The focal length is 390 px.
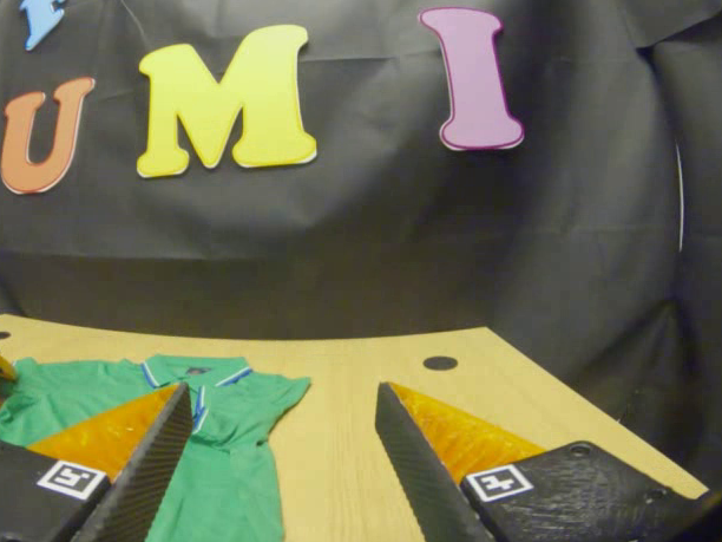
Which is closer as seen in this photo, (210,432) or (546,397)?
(210,432)

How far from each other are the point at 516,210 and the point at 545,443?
1.430 feet

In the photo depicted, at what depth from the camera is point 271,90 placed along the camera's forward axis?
1.878 feet

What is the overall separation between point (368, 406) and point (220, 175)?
1.562ft

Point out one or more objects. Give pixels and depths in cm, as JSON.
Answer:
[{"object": "green shirt", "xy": [216, 498], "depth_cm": 26.9}, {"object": "counter", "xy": [358, 463], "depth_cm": 34.4}]

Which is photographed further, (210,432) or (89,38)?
(89,38)

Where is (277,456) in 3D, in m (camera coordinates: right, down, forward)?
(-0.076, 0.225, 0.350)

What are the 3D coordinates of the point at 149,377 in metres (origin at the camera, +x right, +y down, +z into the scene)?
(-0.292, 0.184, 0.462)

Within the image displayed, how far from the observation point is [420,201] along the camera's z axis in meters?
0.606

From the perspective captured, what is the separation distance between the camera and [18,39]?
51.0 cm

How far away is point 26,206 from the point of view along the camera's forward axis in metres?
0.578

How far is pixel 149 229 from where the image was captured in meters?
0.599

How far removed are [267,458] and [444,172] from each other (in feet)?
1.725

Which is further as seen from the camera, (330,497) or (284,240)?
(284,240)

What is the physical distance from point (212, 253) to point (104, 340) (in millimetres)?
310

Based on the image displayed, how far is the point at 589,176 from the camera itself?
58.3 centimetres

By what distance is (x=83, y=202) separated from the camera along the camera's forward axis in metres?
0.587

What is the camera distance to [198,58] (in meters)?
0.565
